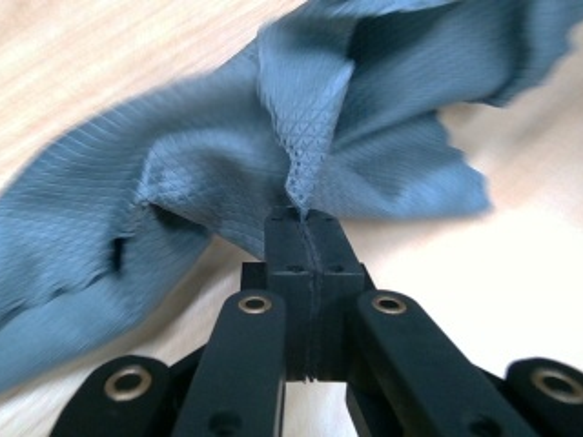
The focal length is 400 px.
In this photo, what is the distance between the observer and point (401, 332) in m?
0.067

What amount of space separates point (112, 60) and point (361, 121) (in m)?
0.114

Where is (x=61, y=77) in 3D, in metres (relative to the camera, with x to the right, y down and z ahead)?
(-0.100, -0.061, 0.163)

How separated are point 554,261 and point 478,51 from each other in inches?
3.26

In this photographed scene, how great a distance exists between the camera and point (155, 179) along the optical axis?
94 mm

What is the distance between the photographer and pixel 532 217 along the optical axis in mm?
163

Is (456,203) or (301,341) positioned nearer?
(301,341)

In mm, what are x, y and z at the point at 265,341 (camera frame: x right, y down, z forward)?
(-4, 19, 62)

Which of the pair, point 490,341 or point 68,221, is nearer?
point 68,221

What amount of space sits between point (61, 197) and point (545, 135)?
0.622ft

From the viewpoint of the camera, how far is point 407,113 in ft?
0.465

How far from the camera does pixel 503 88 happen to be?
148mm

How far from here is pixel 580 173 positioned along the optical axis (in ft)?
0.568

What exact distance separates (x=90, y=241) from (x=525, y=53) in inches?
5.90

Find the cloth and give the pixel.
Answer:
[237,164]

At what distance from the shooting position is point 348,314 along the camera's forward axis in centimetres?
7.8

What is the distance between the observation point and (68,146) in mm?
94

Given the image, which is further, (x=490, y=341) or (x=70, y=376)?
(x=490, y=341)
